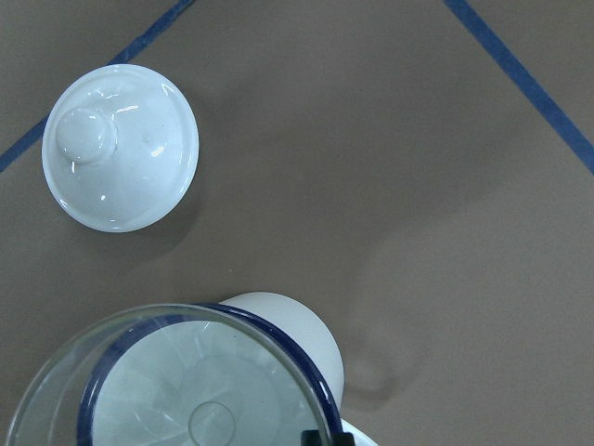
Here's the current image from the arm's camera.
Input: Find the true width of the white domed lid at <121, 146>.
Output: About 97 mm
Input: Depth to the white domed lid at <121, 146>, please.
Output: About 249 mm
